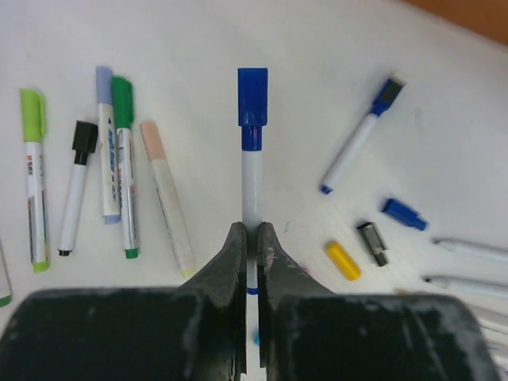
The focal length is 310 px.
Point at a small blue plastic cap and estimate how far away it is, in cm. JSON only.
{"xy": [252, 79], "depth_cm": 12.3}
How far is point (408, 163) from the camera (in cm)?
24.6
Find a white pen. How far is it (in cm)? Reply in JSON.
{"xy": [85, 134], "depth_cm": 23.4}
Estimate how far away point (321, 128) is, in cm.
24.6
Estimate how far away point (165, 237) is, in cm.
24.1
